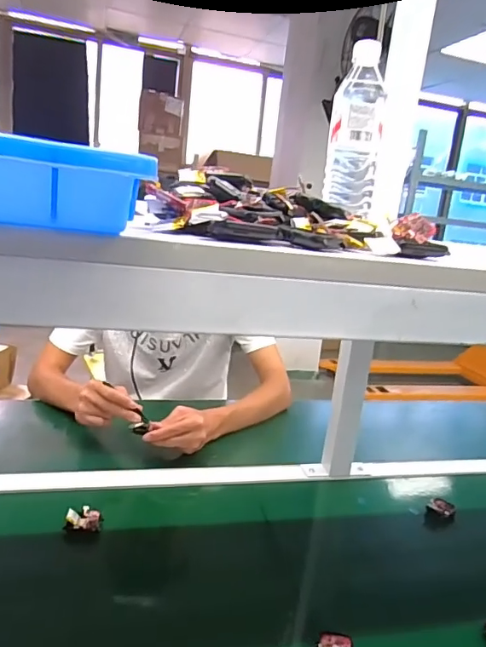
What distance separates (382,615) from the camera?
0.701 m

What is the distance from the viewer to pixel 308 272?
1.088ft

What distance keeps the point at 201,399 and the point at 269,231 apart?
906mm

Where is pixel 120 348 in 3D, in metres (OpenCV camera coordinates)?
(-0.272, 0.056, 1.095)

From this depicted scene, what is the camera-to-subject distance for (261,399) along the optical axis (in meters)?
0.997

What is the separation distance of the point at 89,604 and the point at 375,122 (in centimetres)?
94.0

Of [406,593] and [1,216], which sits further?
[406,593]

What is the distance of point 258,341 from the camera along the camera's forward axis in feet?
3.496

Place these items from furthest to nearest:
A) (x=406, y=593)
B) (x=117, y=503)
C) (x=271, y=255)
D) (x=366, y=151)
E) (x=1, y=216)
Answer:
(x=117, y=503) → (x=406, y=593) → (x=366, y=151) → (x=271, y=255) → (x=1, y=216)

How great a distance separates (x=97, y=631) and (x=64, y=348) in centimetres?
54.5

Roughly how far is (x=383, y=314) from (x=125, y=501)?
696mm

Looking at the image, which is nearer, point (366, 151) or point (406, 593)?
point (366, 151)

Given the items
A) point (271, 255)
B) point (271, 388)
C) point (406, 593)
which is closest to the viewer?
point (271, 255)

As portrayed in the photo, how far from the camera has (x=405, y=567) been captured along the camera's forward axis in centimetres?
70.1

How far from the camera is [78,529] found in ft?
2.088

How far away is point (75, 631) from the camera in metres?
0.898

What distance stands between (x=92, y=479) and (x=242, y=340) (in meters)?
0.420

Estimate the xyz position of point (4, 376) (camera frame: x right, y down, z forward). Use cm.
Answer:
(-110.6, 24.7, 228.7)

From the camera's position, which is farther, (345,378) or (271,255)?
(345,378)

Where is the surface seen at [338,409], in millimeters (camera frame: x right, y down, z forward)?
(158, 142, 811)

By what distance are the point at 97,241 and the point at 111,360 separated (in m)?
0.889

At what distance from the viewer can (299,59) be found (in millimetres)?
2536

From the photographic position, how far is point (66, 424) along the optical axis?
902 mm
